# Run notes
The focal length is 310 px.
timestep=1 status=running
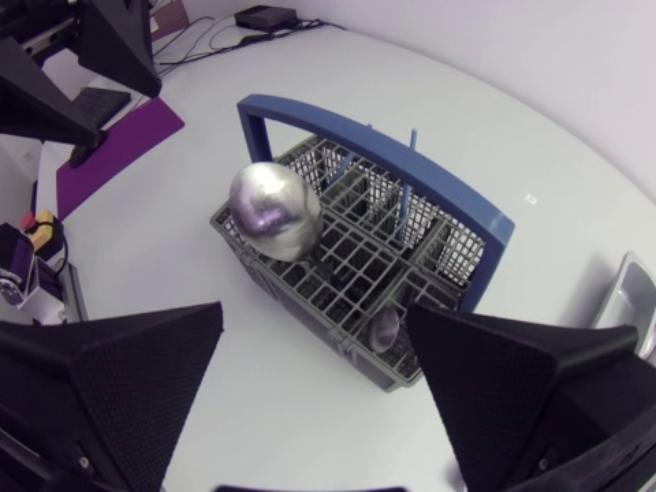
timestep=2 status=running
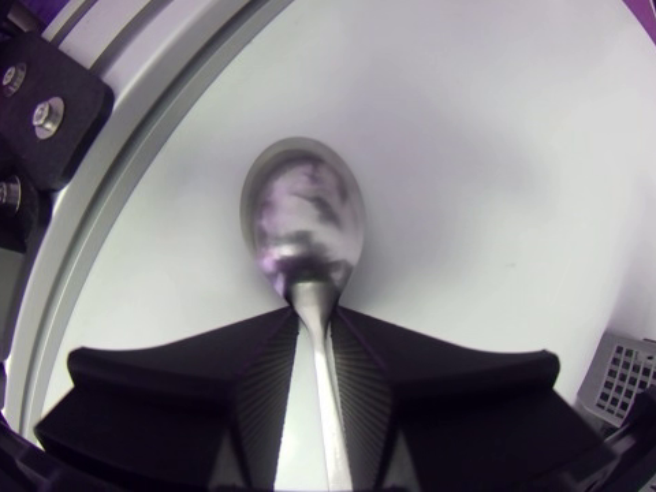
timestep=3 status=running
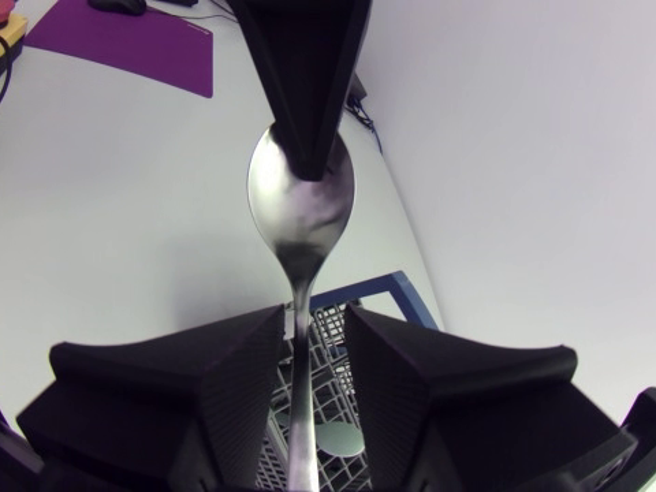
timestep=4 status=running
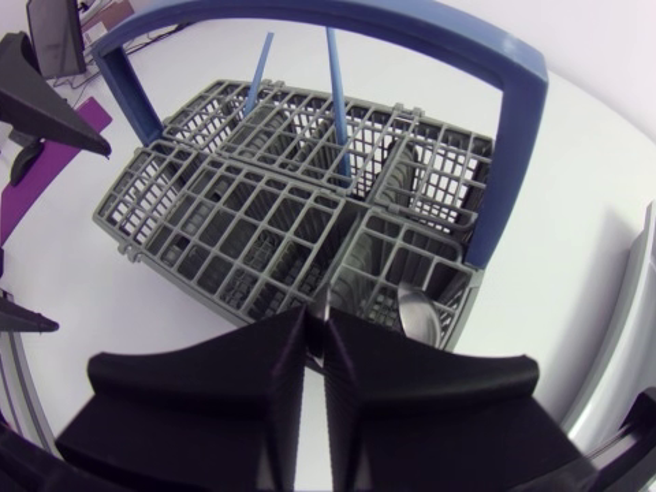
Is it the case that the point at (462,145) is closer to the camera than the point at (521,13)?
yes
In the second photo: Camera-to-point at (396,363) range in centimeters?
about 5.0 centimetres
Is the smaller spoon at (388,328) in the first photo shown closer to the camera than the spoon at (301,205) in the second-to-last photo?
no
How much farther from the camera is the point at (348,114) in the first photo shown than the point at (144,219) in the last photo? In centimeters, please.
37.5 centimetres
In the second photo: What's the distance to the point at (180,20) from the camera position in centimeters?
about 7.2 centimetres
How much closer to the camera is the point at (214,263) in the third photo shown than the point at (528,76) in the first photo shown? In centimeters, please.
13.7 centimetres
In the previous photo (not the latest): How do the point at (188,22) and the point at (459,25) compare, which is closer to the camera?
the point at (188,22)
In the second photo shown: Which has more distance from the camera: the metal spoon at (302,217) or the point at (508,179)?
the point at (508,179)
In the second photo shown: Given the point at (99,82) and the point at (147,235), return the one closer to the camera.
the point at (99,82)
